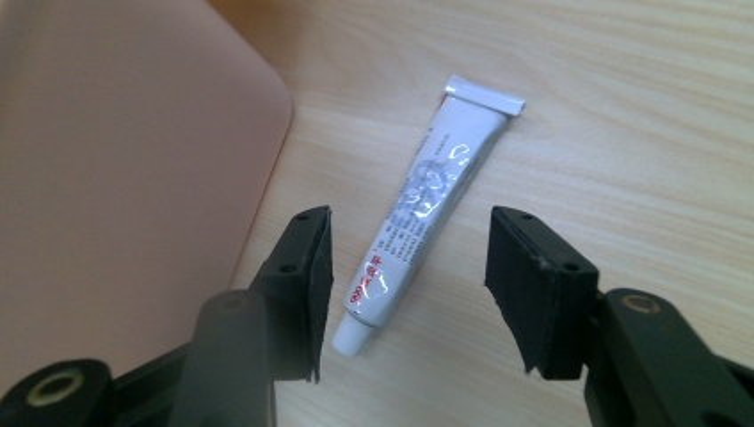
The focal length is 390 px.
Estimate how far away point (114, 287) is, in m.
0.119
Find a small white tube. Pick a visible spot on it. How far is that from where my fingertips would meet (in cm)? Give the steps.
Where the fingertips would meet: at (406, 243), depth: about 11.2 cm
Small white tube: at (470, 120), depth: about 15.9 cm
Ahead = object depth - fingertip depth = 15.9 - 11.2 = 4.7 cm
Right of the fingertips: about 3.0 cm
Down from the fingertips: about -4.7 cm
Straight-line distance = sqrt(ahead^2 + right^2 + down^2) = sqrt(4.7^2 + 3.0^2 + (-4.7)^2) = 7.3 cm
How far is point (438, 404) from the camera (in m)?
0.169
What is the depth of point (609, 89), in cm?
15.9
